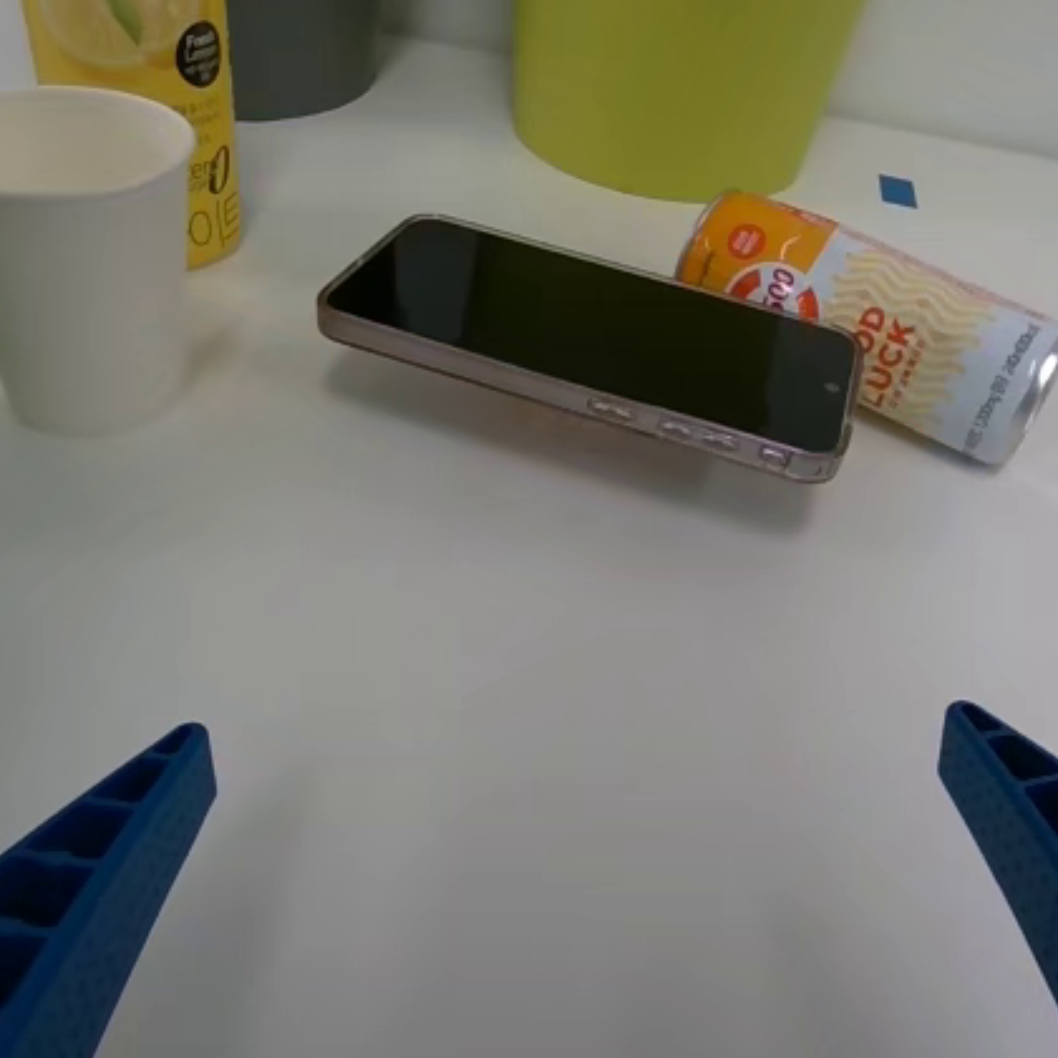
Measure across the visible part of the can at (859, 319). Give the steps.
True size ≈ 13.2 cm
Opposite edges: (688, 242), (1044, 402)
Apparent size = √((1044 − 688)² + (402 − 242)²) = 390 px
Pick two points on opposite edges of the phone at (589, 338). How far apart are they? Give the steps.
True size ≈ 15.9 cm
Opposite edges: (348, 268), (849, 414)
Apparent size = √((849 − 348)² + (414 − 268)²) = 522 px
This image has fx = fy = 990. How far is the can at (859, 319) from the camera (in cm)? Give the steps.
Depth = focal length × true size ÷ apparent size = 990 × 13.2 ÷ 390 = 33.5 cm
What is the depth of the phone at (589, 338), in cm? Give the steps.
Depth = focal length × true size ÷ apparent size = 990 × 15.9 ÷ 522 = 30.2 cm
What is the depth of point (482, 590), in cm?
26.7
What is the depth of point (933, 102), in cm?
60.0
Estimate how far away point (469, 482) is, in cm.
30.0
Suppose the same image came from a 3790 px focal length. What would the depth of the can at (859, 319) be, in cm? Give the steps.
Depth = focal length × true size ÷ apparent size = 3790 × 13.2 ÷ 390 = 128.3 cm
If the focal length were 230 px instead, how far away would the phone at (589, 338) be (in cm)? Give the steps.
Depth = focal length × true size ÷ apparent size = 230 × 15.9 ÷ 522 = 7.0 cm
